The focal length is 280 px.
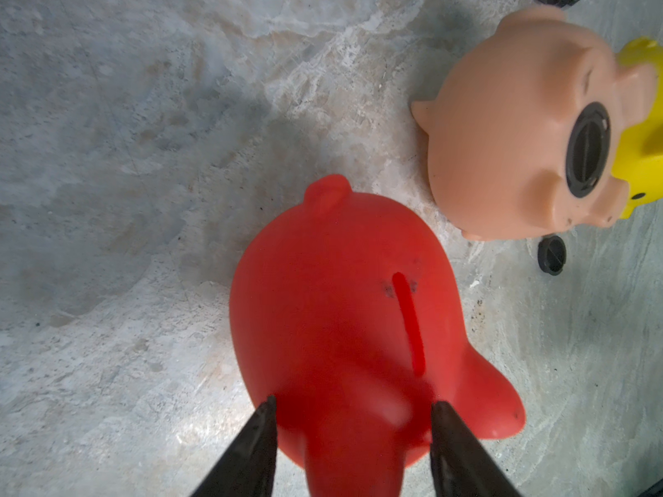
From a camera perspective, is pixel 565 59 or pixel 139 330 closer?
pixel 565 59

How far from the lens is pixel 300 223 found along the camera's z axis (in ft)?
0.37

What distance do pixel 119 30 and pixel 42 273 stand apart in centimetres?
12.0

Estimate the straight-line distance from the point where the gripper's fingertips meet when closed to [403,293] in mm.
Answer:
42

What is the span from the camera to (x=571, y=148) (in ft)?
0.44

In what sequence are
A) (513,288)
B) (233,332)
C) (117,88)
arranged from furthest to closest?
(513,288), (117,88), (233,332)

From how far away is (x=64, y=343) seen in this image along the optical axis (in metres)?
0.15

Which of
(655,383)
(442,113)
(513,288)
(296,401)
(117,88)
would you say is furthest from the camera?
(655,383)

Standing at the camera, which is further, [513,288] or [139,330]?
[513,288]

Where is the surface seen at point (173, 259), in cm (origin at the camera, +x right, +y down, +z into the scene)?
(-8.7, 0.6, 16.1)

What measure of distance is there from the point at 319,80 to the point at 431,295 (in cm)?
15.3

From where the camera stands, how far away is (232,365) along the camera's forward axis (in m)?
0.17

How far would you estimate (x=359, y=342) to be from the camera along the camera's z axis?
0.09 metres

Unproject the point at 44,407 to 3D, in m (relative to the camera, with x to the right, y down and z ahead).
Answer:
(-0.140, 0.073, 0.144)

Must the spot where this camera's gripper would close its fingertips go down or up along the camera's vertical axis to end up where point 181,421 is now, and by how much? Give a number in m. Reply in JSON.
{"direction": "down", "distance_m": 0.041}

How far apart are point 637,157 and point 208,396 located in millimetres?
319

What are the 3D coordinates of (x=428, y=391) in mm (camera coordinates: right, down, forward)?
(34, 46, 93)

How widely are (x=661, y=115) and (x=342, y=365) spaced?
261 millimetres

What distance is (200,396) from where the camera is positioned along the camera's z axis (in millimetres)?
168

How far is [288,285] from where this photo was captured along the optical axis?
0.338 feet

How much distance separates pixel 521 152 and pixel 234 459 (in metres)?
0.17

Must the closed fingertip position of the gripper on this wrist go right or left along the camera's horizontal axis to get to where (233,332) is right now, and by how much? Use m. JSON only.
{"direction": "left", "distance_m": 0.049}

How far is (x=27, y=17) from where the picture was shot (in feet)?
0.46

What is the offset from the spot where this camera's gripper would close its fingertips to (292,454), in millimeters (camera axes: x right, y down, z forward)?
(-19, 13, 0)

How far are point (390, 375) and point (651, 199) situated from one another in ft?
0.85

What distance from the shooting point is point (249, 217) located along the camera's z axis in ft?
0.57

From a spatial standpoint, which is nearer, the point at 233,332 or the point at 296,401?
the point at 296,401
